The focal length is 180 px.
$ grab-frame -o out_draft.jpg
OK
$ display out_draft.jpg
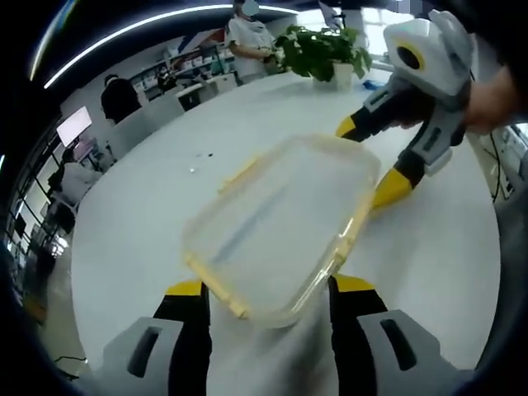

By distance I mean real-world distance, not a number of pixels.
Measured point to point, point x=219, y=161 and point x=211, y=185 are 6.8 centimetres apart.
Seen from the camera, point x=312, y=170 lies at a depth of 20.5 centimetres.
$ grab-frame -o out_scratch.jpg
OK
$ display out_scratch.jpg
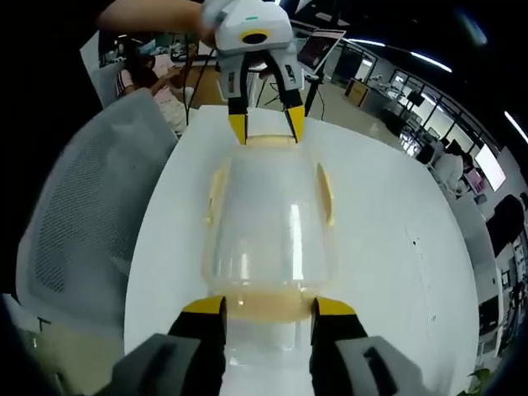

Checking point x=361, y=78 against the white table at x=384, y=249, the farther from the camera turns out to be point x=361, y=78.
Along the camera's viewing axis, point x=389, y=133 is 307.0 centimetres out.
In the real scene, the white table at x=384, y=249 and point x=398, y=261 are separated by 5.0 centimetres, point to point.
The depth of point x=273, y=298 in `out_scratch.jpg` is 11.3 centimetres.
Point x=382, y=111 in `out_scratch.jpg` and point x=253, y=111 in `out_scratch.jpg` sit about 461.2 centimetres from each other.
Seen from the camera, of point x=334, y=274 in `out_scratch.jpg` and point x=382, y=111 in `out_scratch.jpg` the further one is point x=382, y=111 in `out_scratch.jpg`.
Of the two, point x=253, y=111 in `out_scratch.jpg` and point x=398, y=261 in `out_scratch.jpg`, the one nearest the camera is point x=398, y=261 in `out_scratch.jpg`.
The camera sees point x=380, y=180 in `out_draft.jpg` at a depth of 21.2 centimetres.
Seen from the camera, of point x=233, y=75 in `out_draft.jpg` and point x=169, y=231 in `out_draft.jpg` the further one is point x=233, y=75 in `out_draft.jpg`.
